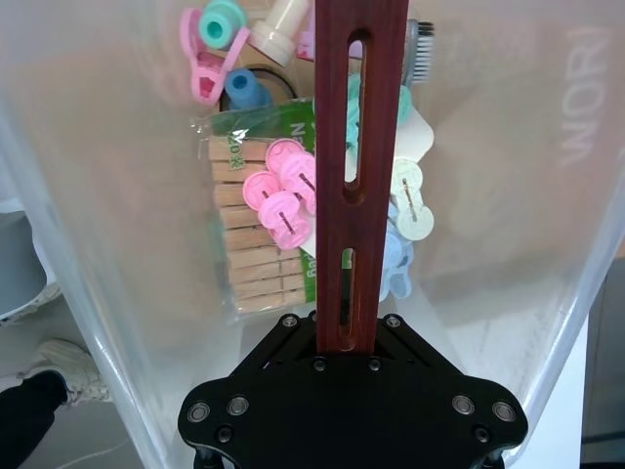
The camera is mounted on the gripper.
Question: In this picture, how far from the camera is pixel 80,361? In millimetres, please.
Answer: 1002 mm.

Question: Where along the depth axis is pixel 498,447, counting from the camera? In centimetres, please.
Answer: I'd say 9.9 cm.

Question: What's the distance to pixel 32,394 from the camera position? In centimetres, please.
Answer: 90.0 cm from the camera.

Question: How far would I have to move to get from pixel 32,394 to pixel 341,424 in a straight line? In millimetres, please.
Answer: Roughly 1088 mm in a straight line.

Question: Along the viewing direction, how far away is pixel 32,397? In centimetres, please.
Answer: 89.3 cm, roughly.

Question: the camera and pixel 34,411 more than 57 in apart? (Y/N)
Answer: N

